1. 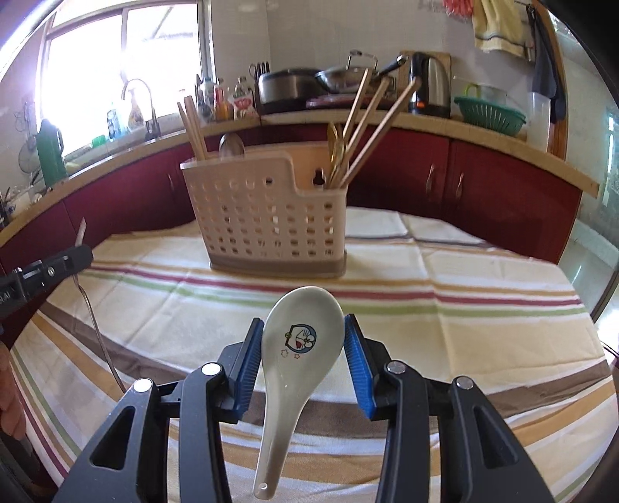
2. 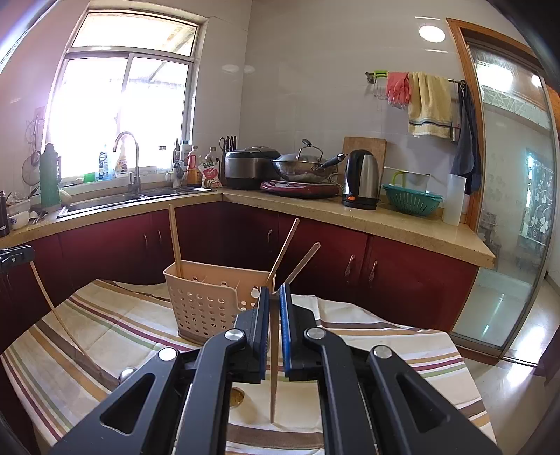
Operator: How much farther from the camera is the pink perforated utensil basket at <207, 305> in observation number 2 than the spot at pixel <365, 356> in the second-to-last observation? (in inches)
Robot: 9.1 in
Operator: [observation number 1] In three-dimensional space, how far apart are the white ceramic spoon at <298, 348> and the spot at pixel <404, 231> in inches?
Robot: around 12.8 in
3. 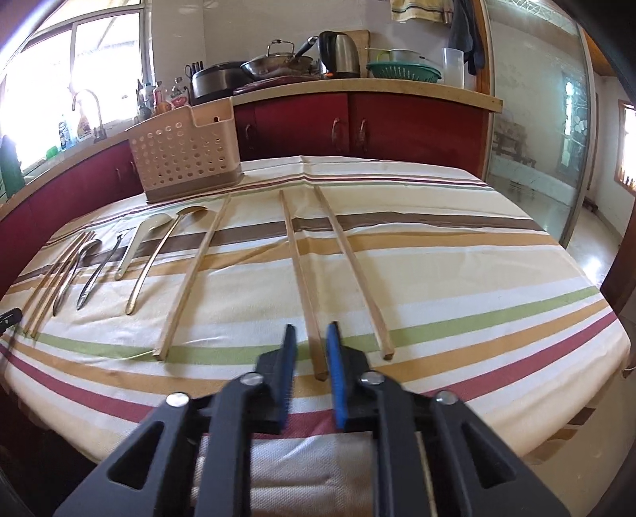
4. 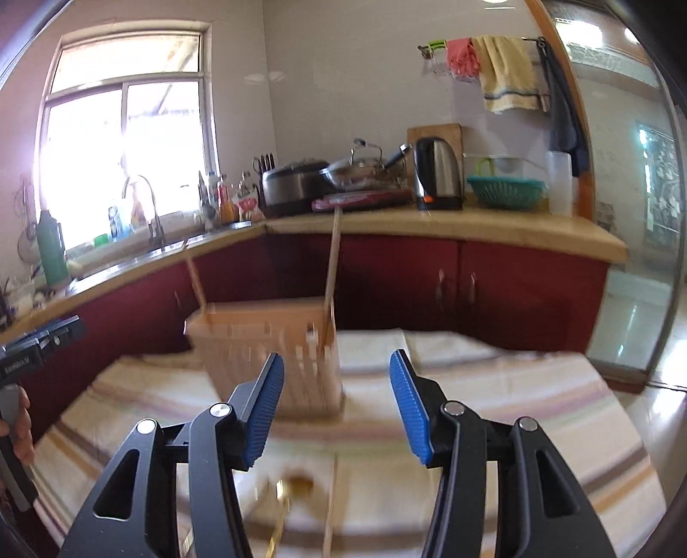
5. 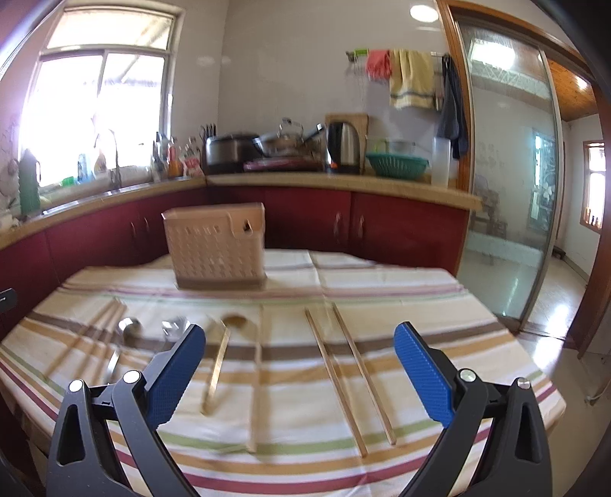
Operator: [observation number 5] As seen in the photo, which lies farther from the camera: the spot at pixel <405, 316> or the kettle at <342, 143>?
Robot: the kettle at <342, 143>
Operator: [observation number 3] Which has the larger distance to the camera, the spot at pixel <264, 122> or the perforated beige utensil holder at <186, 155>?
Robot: the spot at pixel <264, 122>
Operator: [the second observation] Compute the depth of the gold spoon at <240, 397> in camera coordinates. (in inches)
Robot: around 10.0 in
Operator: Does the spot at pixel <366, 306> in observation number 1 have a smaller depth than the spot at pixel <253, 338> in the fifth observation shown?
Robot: yes
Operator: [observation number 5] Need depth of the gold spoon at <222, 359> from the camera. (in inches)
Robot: around 10.3 in
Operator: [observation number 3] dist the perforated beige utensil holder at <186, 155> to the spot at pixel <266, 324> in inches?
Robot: around 12.3 in
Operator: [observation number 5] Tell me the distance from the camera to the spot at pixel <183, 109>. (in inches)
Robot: around 50.0 in
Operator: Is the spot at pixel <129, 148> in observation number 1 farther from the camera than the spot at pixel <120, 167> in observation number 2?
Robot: no
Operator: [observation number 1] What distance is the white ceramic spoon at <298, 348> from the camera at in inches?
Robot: around 4.3 in
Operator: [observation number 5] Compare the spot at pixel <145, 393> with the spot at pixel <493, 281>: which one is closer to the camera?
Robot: the spot at pixel <145, 393>
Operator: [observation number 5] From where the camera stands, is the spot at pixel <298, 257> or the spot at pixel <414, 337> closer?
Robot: the spot at pixel <414, 337>
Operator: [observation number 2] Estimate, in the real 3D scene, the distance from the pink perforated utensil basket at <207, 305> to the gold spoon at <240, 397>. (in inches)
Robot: around 6.2 in
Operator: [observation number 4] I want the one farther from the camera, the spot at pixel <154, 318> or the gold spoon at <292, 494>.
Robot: the spot at pixel <154, 318>
